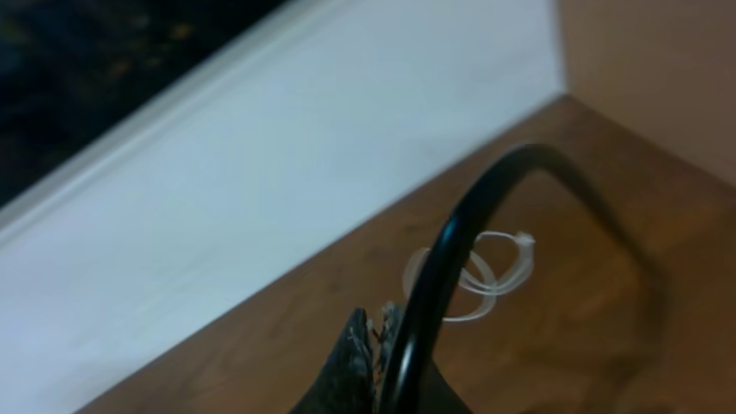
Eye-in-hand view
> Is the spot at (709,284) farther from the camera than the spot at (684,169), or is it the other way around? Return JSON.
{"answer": "spot at (684,169)"}
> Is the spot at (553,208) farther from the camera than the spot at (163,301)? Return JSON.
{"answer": false}
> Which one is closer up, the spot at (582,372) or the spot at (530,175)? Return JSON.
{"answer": "spot at (582,372)"}
